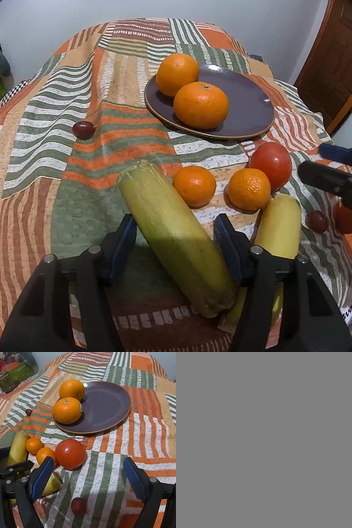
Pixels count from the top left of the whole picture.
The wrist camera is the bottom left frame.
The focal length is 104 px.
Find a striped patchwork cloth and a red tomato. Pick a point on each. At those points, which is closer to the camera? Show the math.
Striped patchwork cloth: at (149, 438), depth ≈ 17.6 cm
Red tomato: at (70, 454), depth ≈ 14.0 cm
Comparison: 14.0 < 17.6
Answer: red tomato
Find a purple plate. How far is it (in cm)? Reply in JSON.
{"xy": [107, 408], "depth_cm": 22.9}
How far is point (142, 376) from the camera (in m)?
0.332
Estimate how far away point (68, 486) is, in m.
0.139
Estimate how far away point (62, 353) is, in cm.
106.7
